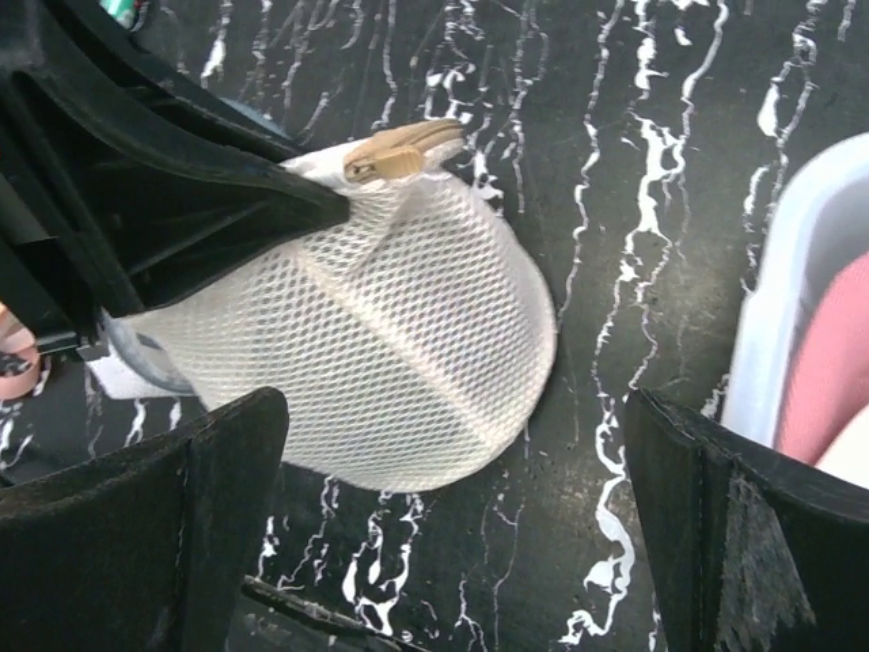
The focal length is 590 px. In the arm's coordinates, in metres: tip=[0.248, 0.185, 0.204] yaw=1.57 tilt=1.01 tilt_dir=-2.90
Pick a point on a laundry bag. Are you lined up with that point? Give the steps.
Laundry bag: at (386, 318)
Going straight down, the gripper lands at: (582, 389)
Gap right in the picture ≈ -0.060 m
Gap up in the picture ≈ 0.031 m
Picture right, in the arm's axes = (cos(yaw), sin(yaw)) = (cos(1.57), sin(1.57)) = (0.001, 1.000)
Picture up, in the arm's axes = (-sin(yaw), cos(yaw)) = (-1.000, 0.001)
Move = gap right * picture right + gap up * picture up = -0.060 * (0.001, 1.000) + 0.031 * (-1.000, 0.001) = (-0.031, -0.060) m
New position = tip + move = (0.248, 0.185) + (-0.031, -0.060) = (0.217, 0.125) m
Distance to move = sqrt((-0.031)^2 + (-0.060)^2) = 0.068 m
Lined up (within 0.02 m)? 0.068 >= 0.02, so no
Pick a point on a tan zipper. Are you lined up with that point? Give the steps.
Tan zipper: at (386, 156)
Going straight down, the gripper lands at: (582, 389)
Gap right in the picture ≈ -0.037 m
Gap up in the picture ≈ 0.080 m
Picture right, in the arm's axes = (cos(yaw), sin(yaw)) = (cos(1.57), sin(1.57)) = (0.001, 1.000)
Picture up, in the arm's axes = (-sin(yaw), cos(yaw)) = (-1.000, 0.001)
Move = gap right * picture right + gap up * picture up = -0.037 * (0.001, 1.000) + 0.080 * (-1.000, 0.001) = (-0.080, -0.037) m
New position = tip + move = (0.248, 0.185) + (-0.080, -0.037) = (0.168, 0.148) m
Distance to move = sqrt((-0.080)^2 + (-0.037)^2) = 0.088 m
Lined up (within 0.02 m)? 0.088 >= 0.02, so no
